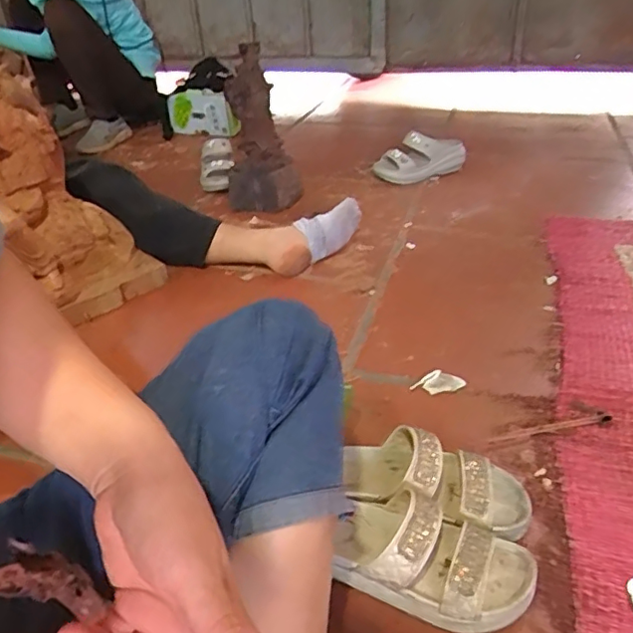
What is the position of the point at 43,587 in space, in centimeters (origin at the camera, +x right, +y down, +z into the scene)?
(-14.9, 14.8, 30.3)

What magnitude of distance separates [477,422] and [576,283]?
1.250 feet

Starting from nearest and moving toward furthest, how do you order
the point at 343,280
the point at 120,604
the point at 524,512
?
the point at 120,604 < the point at 524,512 < the point at 343,280

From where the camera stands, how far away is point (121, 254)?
40.63 inches

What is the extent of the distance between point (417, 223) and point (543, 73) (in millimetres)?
781

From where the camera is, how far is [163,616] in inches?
10.69

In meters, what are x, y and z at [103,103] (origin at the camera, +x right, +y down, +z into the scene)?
(-0.680, -0.680, 1.768)

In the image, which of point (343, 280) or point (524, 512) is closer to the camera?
point (524, 512)

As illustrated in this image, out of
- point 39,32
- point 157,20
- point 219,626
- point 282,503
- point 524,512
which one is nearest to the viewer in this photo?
point 219,626

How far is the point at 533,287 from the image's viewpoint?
942 mm

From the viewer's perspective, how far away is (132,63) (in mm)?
1789

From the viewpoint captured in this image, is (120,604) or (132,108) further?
(132,108)

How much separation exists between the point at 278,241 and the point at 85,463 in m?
0.796

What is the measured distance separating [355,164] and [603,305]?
2.745 ft

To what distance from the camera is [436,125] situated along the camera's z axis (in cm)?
177.7

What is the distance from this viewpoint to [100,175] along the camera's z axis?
42.91 inches

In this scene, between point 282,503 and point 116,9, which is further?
point 116,9

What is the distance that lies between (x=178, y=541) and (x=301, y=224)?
86.6 centimetres

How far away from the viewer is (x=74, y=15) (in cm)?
163.7

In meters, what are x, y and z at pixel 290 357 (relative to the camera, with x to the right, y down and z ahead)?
(-0.021, 0.032, 0.434)

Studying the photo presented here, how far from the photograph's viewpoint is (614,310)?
862 mm

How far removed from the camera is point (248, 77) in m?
1.209

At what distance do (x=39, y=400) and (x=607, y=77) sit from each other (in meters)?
1.599
